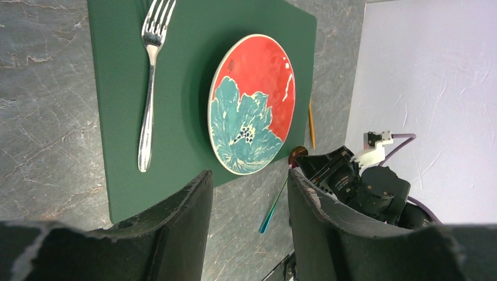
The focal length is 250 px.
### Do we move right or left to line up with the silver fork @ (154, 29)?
Left

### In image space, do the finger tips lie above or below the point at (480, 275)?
Above

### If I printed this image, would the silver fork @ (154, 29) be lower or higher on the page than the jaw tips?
Higher

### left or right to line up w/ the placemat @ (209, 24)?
Left

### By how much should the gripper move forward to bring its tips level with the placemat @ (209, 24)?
About 24.1 centimetres

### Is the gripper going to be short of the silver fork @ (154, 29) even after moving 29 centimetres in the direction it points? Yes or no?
No

